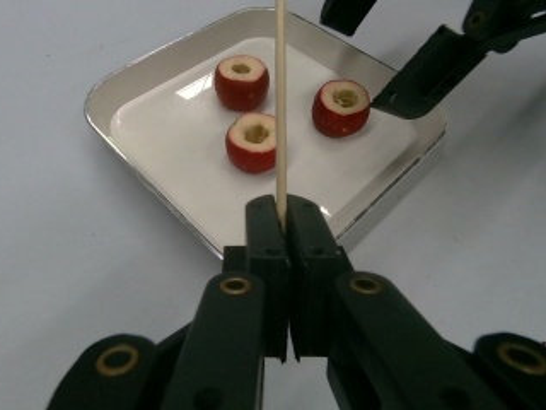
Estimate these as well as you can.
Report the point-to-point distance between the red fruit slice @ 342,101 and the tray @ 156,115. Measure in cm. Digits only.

10.3

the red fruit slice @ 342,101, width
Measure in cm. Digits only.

2.8

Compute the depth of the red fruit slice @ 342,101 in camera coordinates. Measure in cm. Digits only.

19.5

